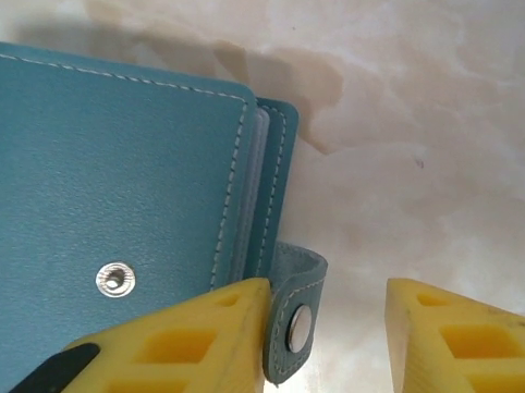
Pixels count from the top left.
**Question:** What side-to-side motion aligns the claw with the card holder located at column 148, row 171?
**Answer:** Left 1.7 inches

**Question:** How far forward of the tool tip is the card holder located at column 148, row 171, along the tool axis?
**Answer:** 0.9 inches

